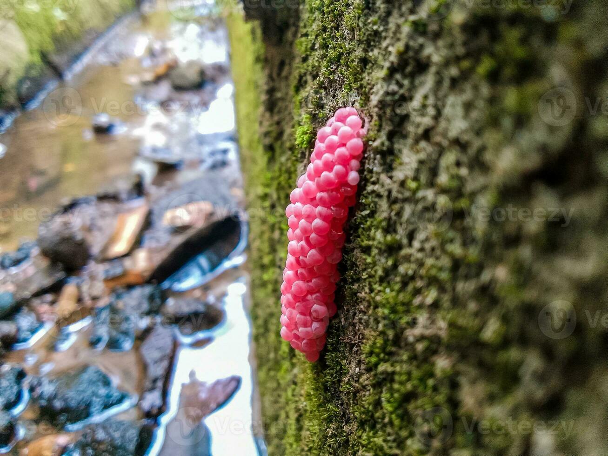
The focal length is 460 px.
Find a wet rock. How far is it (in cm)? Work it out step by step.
Location: (76, 395)
Edges: (32, 399), (126, 392)
Size in pixels = sqrt((126 - 32)^2 + (399 - 392)^2) = 94 px
Physical size ≈ 14.0 cm
Distance from the camera = focal length * physical size / size in pixels = 460 * 14.0 / 94 = 68.5 cm
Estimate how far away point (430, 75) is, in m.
0.308
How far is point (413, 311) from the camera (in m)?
0.326
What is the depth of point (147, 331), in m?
0.795
